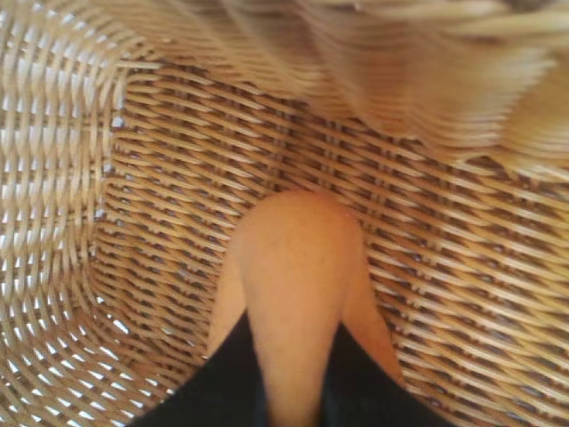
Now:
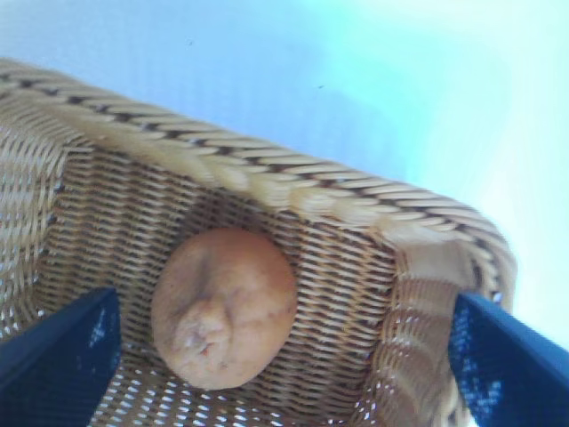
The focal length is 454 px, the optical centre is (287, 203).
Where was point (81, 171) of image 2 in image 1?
[145, 98]
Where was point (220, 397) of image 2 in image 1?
out of view
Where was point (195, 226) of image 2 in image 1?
[306, 184]
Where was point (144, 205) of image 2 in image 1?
[231, 149]
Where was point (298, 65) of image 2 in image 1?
out of view
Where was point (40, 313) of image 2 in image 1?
[99, 300]
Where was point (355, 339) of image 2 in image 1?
out of view
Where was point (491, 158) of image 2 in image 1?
out of view
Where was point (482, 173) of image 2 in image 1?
out of view
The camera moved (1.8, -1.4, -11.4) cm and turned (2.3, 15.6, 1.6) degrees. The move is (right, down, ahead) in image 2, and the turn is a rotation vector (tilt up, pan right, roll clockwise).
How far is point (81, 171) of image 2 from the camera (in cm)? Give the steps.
Match in image 1: (145, 98)
Lens distortion: small
Without the rotation = (145, 98) rotated by (-2.3, -15.6, -1.6) degrees = (-9, 110)
Parallax in x = -9 - 81 = -90 px
Pixels from centre = -9 - 287 = -296 px
Depth = (focal length · move right - pixels from centre · move ahead) / parallax = (454 · 1.8 - (-296) · (-11.4)) / (-90) = (817.2 - 3374.4) / (-90) = -2557.2 / (-90) = 28.4 cm
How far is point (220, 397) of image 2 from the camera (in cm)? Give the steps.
Match in image 1: out of view, so can't triangulate
Estimated depth ≈ 28.9 cm
